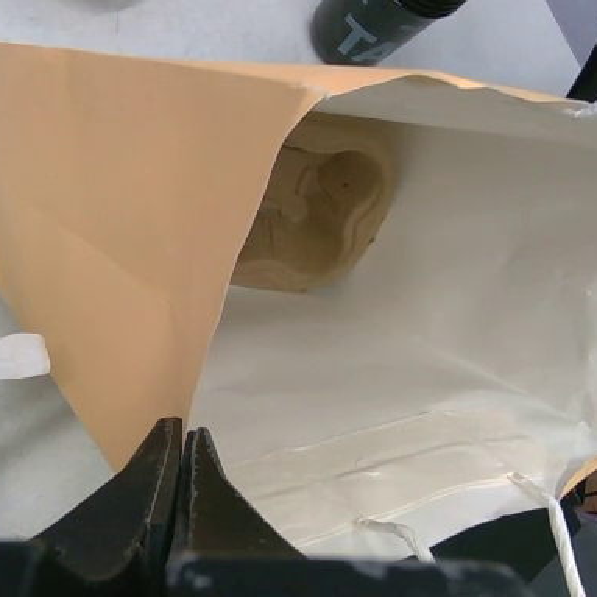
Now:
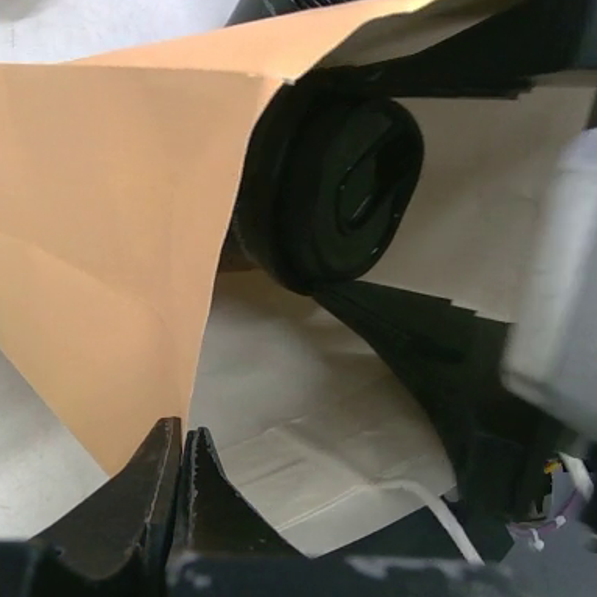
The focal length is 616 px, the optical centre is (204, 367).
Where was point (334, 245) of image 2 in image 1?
moved
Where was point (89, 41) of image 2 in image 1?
[186, 27]
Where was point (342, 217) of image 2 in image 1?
moved
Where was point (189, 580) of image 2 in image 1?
on the gripper
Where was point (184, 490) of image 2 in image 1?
on the gripper
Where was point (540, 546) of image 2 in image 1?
out of view
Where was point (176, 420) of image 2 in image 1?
on the gripper
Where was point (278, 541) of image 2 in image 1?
on the gripper
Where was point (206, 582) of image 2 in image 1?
on the gripper
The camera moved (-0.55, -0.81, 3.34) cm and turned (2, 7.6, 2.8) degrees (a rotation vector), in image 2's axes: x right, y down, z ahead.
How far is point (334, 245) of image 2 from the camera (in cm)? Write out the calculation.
In image 1: it moved, so can't triangulate
Estimated depth: about 23.5 cm
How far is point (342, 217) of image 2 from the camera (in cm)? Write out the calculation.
In image 1: it moved, so can't triangulate
Estimated depth: about 23.3 cm
